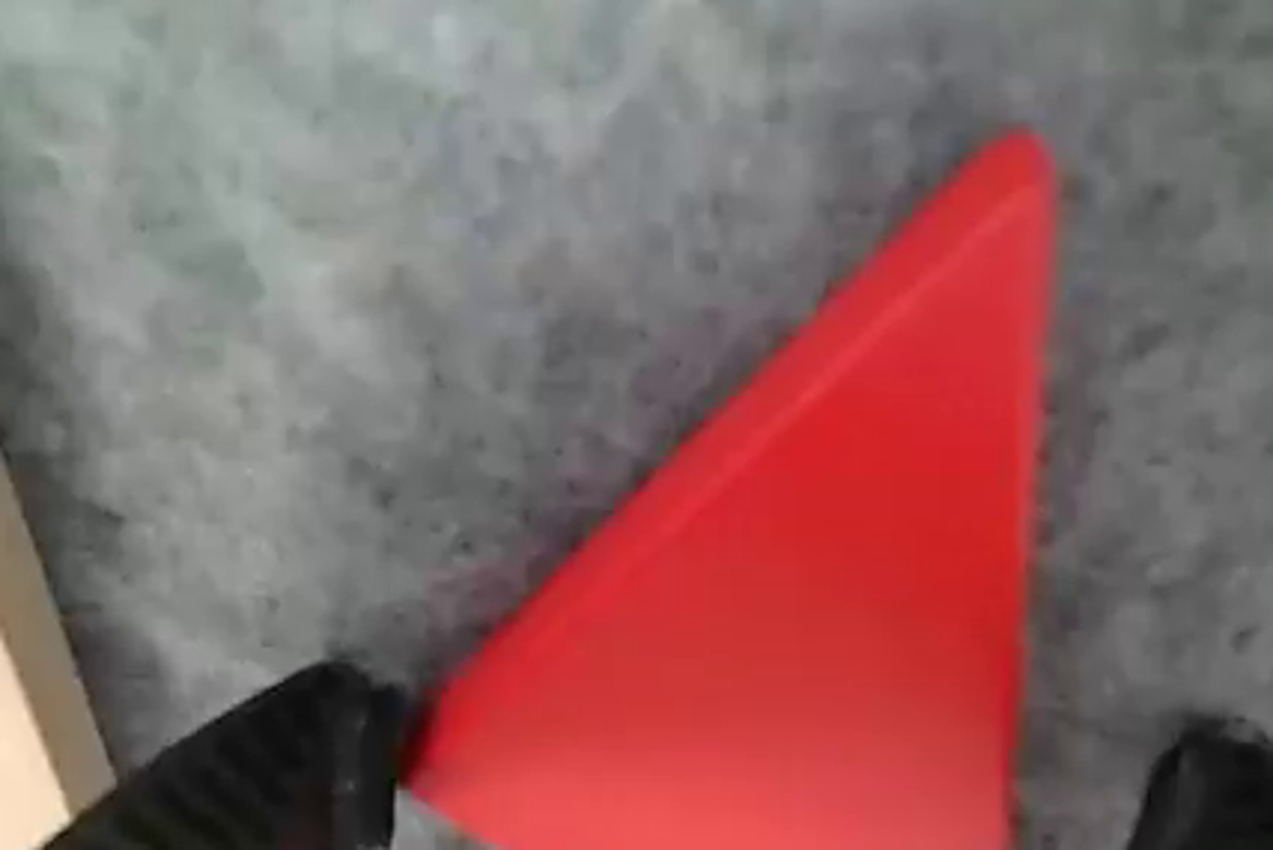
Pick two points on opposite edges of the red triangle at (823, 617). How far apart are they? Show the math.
Physical size: about 3.6 cm
Edges: (535, 597), (1020, 632)
Size in the image = sqrt((1020 - 535)^2 + (632 - 597)^2) = 486 px
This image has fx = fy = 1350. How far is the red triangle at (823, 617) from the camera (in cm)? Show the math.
Depth = focal length * physical size / size in the image = 1350 * 3.6 / 486 = 10.0 cm
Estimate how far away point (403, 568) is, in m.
0.11
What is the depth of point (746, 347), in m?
0.10
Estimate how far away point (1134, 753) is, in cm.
11.3
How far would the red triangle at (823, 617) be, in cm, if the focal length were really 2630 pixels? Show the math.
Depth = focal length * physical size / size in the image = 2630 * 3.6 / 486 = 19.5 cm
